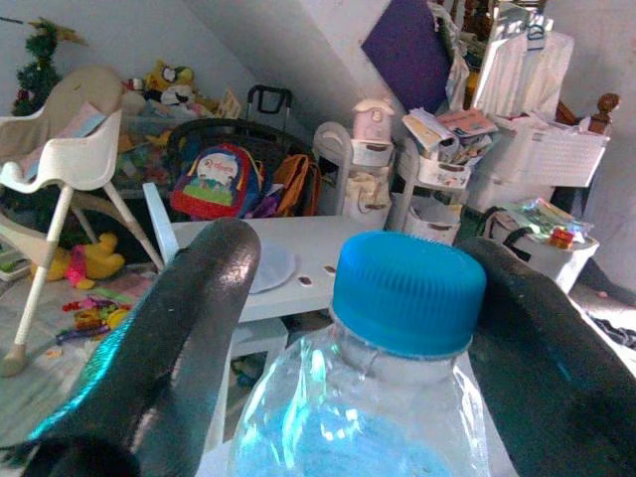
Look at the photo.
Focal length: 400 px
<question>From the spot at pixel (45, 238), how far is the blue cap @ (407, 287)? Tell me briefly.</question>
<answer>About 1236 millimeters.</answer>
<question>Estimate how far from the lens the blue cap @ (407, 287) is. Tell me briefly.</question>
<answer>Approximately 79 millimeters.</answer>
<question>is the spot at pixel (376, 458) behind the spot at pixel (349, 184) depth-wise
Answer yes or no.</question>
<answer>no</answer>
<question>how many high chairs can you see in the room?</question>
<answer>just one</answer>
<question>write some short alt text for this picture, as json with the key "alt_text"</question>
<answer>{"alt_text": "a gripper around a clear bottle with a blue cap, in a cluttered room with toys, a high chair and a white table"}</answer>
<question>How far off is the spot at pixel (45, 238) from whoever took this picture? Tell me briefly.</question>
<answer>That's 1067 millimeters.</answer>
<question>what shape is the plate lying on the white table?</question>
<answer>round</answer>
